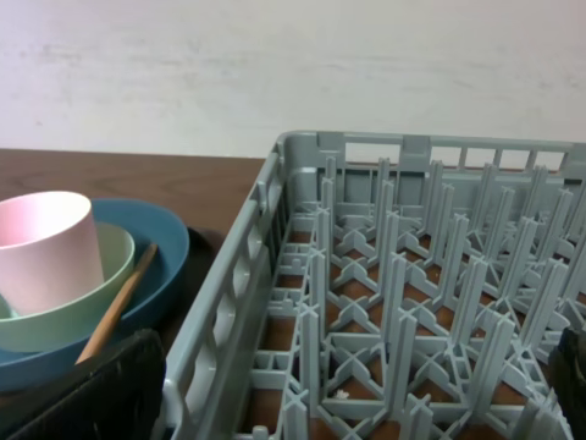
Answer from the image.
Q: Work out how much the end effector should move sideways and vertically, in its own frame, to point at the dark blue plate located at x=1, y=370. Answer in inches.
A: 7.9 inches to the left; 4.0 inches down
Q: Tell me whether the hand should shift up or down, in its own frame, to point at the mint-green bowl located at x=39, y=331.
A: Down
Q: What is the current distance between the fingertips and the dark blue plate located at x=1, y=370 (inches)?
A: 9.6 inches
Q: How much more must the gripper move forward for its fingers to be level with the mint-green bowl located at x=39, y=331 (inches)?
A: 5.3 inches
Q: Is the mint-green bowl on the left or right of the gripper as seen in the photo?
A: Left
